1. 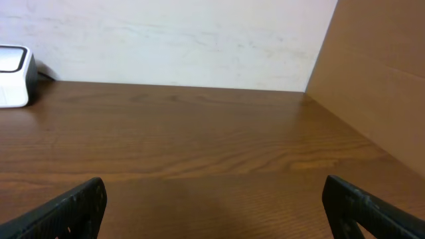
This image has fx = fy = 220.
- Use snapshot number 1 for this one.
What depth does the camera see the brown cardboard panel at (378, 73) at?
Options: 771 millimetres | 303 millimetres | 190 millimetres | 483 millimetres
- 483 millimetres
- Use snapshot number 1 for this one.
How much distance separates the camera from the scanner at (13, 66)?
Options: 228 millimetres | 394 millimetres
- 394 millimetres
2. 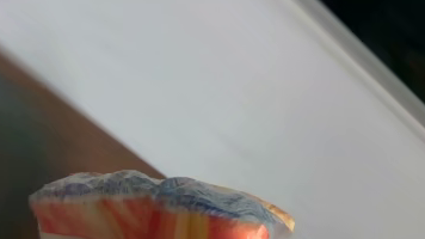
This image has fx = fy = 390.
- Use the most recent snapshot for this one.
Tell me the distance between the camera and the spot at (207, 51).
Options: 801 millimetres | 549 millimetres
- 549 millimetres
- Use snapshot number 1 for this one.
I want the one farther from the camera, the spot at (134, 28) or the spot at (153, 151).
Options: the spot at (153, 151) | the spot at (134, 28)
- the spot at (134, 28)
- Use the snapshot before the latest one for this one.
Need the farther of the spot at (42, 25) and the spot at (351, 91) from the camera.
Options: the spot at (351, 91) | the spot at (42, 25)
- the spot at (351, 91)
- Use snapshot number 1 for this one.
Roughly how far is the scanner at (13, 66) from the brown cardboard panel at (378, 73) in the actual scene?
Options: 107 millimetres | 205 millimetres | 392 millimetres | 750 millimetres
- 750 millimetres
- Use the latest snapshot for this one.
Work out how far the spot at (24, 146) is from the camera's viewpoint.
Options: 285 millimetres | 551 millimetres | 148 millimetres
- 551 millimetres
